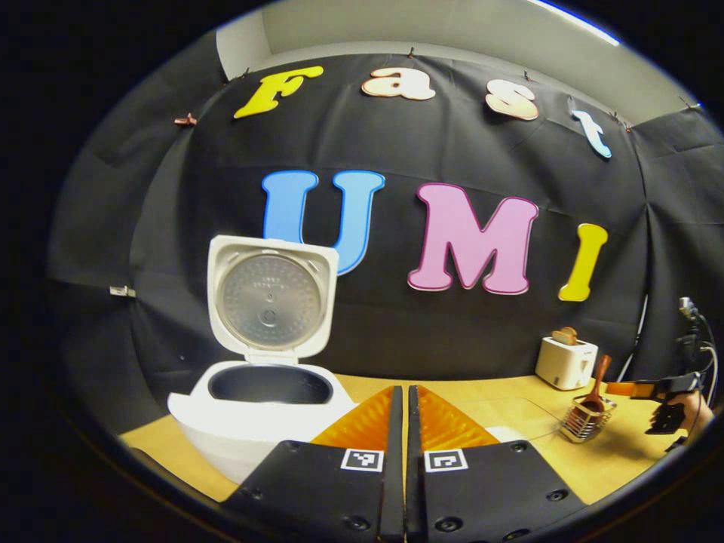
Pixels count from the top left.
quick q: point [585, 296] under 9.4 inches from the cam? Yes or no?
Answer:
No.
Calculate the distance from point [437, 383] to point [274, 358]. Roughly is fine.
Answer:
19 inches.
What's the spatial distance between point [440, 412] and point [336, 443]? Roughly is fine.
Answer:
2 inches.
